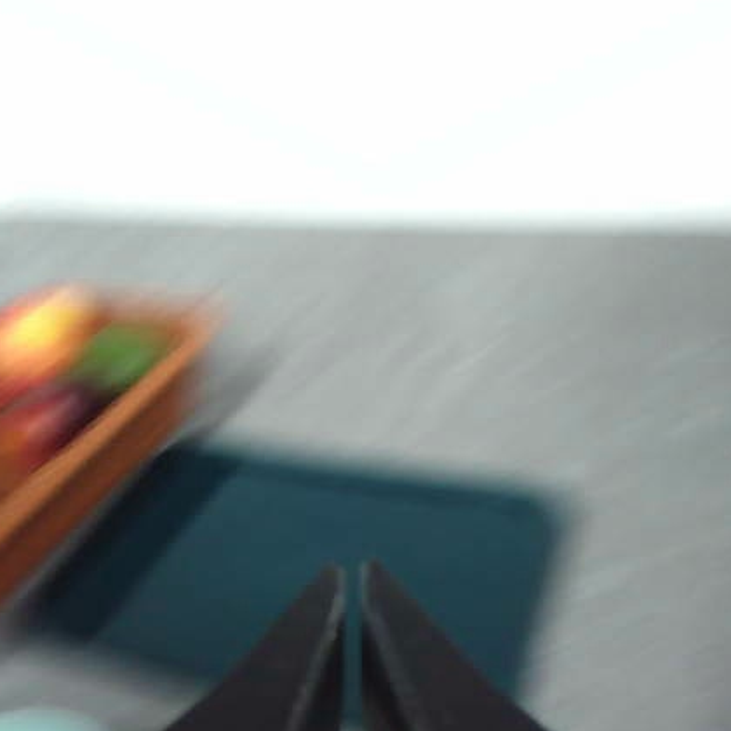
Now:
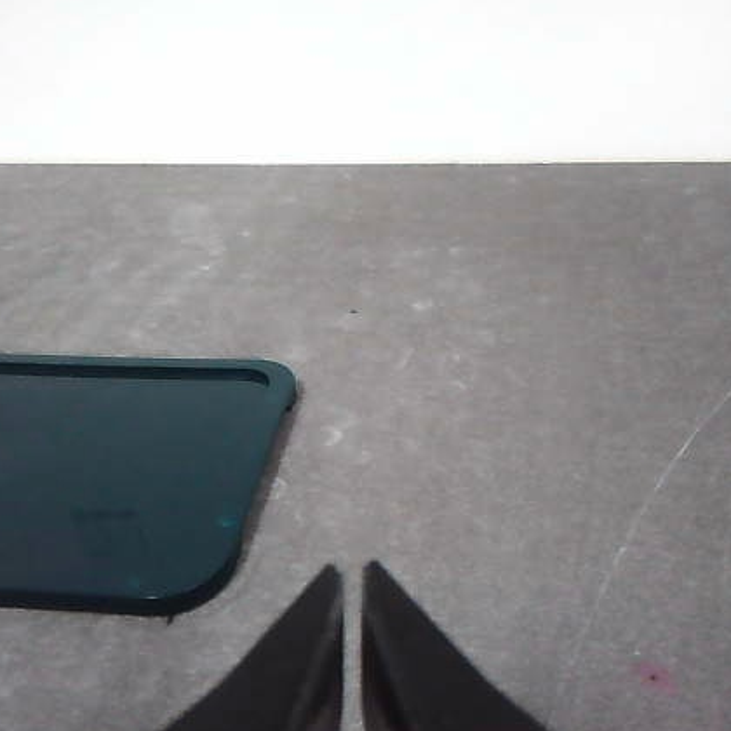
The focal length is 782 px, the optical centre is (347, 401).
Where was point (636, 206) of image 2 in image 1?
out of view
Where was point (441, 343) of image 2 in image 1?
[717, 477]
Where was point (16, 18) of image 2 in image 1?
[303, 95]
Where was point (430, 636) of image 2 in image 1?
on the gripper
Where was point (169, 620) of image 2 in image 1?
out of view
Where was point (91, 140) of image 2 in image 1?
[362, 199]
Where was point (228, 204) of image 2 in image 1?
[492, 275]
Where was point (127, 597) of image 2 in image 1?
out of view
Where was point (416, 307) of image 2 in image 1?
[690, 425]
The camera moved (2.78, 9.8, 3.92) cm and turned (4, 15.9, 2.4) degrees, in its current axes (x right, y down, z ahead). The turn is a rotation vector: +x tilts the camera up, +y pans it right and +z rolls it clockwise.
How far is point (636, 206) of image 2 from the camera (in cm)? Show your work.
Same point in image 1: out of view, so can't triangulate
Depth ~ 58.3 cm
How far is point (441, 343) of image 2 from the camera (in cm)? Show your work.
Same point in image 1: (717, 477)
Lens distortion: small
With the camera's turn undone = (717, 477) rotated by (-4, -15.9, -2.4) degrees = (482, 514)
Parallax in y = 514 - 343 = 171 px
Pixels from centre = 514 - 401 = 113 px
Depth = (focal length * move down - pixels from centre * move ahead) / parallax = (782 * 9.8 - 113 * 3.92) / 171 = (7663.6 - 442.96) / 171 = 7220.64 / 171 = 42.2 cm
